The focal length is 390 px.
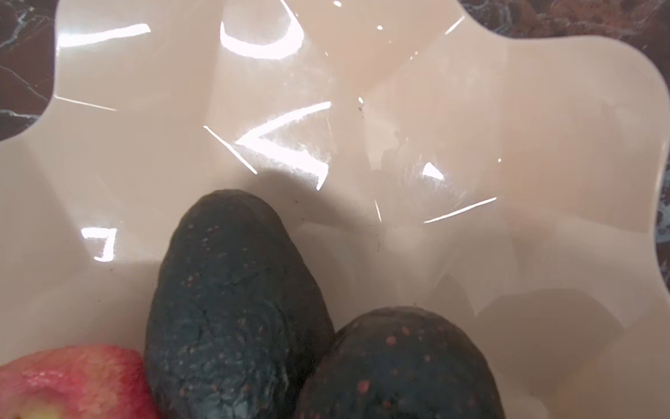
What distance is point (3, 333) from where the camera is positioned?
0.509 ft

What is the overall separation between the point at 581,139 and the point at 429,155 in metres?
0.06

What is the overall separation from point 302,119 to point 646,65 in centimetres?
12.1

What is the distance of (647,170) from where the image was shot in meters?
0.10

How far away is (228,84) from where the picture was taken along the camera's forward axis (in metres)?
0.17

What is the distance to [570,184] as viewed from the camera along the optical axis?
115 millimetres

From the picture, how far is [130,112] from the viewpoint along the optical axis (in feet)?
0.55

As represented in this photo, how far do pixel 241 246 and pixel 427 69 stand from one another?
8.8 cm

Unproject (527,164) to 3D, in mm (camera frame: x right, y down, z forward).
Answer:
(67, -14, 126)

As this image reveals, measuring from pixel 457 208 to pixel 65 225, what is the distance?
0.493 ft

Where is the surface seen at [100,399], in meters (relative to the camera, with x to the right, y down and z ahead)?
(-0.064, 0.050, 0.120)

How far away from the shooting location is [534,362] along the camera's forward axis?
4.83 inches

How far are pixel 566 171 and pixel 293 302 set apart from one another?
0.10 metres

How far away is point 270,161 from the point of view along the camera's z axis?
0.570 feet

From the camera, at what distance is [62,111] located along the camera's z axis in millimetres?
162

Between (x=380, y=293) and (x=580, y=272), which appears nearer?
(x=580, y=272)

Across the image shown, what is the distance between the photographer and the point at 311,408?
0.281 feet

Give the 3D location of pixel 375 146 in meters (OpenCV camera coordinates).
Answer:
(0.018, -0.024, 0.161)

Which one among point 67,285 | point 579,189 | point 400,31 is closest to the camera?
point 579,189

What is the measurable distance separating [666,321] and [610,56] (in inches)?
2.76

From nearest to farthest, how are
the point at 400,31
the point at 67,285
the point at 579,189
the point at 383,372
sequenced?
the point at 383,372, the point at 579,189, the point at 400,31, the point at 67,285

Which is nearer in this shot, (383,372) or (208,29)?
(383,372)
